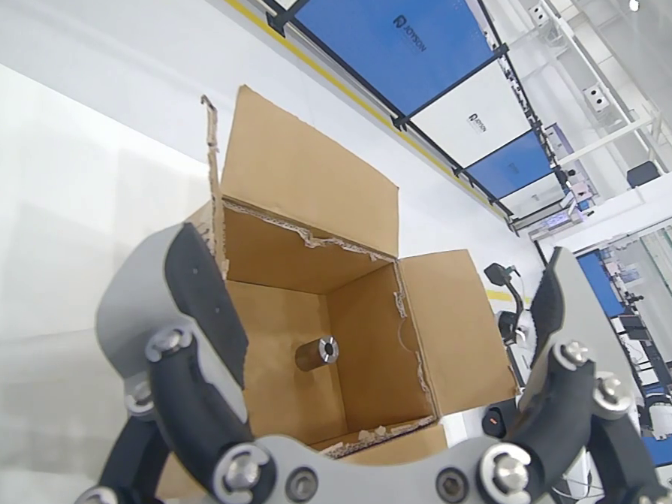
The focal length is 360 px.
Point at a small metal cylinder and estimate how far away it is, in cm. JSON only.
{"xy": [320, 352], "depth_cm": 48.4}
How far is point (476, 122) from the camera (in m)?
3.398
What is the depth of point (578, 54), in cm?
517.1
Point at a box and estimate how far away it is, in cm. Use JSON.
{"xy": [311, 220], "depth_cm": 41.7}
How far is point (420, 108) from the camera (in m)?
3.153
